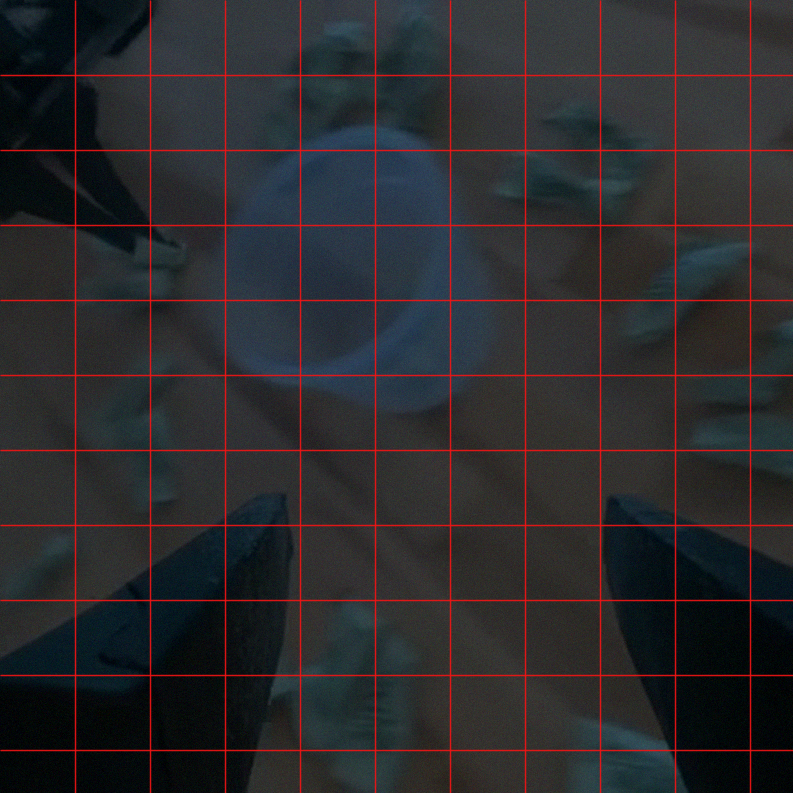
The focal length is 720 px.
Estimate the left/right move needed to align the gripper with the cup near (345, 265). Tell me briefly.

Roughly 3.4 cm left.

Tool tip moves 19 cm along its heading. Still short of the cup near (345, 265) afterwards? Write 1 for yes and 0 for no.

1

